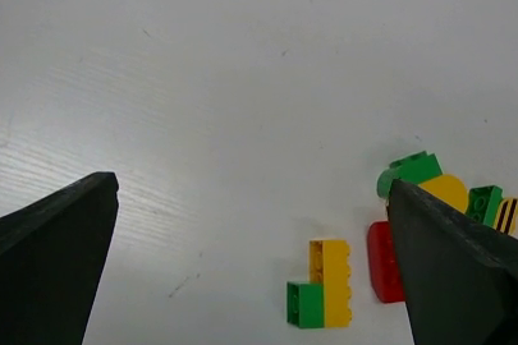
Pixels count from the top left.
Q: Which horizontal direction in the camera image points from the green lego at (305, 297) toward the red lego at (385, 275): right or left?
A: Right.
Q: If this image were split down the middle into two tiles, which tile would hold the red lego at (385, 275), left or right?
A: Right.
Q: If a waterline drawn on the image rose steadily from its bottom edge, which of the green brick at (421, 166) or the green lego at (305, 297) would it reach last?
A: The green brick.
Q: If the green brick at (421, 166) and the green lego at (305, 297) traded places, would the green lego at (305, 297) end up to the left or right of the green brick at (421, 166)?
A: Right.
